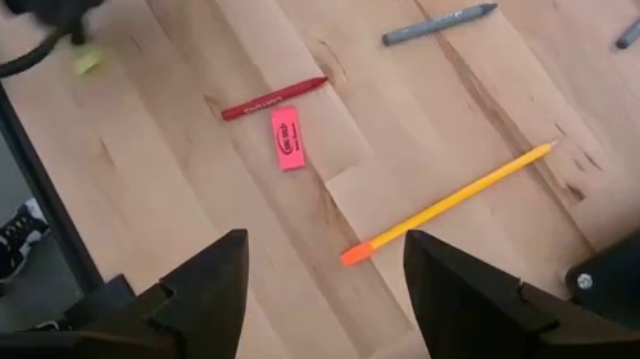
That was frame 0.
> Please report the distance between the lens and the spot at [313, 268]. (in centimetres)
31.9 cm
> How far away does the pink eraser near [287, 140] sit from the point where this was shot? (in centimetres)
32.2 cm
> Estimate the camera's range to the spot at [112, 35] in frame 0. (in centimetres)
34.3 cm
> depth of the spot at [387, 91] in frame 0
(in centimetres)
32.5 cm
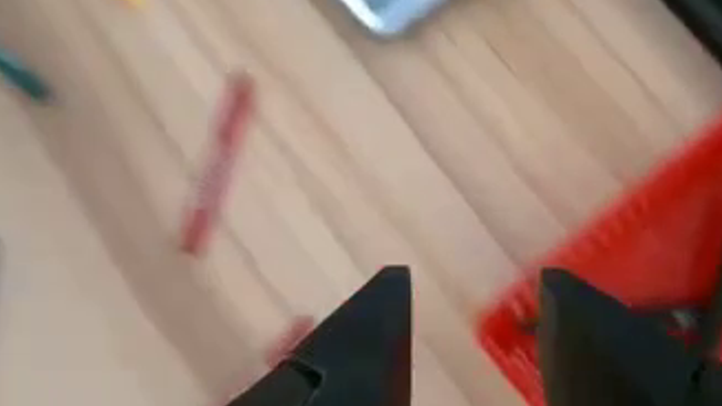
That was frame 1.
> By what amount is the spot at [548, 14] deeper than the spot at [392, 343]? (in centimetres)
25.0 cm
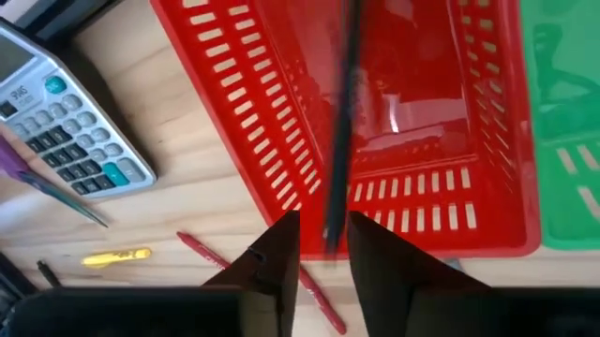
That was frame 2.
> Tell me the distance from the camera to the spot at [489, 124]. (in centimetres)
12.6 cm
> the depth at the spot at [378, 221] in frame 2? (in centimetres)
15.6 cm
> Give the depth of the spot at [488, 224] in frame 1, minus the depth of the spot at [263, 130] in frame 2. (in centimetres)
16.0 cm
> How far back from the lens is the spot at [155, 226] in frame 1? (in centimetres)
33.7 cm
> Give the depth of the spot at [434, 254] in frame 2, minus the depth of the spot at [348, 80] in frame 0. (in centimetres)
-19.8 cm
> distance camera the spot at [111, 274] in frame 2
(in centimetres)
40.9 cm
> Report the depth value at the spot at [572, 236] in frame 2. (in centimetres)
10.7 cm
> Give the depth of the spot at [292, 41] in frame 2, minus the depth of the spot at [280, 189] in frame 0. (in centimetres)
-16.4 cm
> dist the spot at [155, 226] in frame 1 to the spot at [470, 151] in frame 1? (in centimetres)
14.9 cm
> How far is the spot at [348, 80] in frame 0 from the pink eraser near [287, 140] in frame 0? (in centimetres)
6.7 cm
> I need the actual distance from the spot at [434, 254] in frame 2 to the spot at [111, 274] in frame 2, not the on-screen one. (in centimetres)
43.2 cm
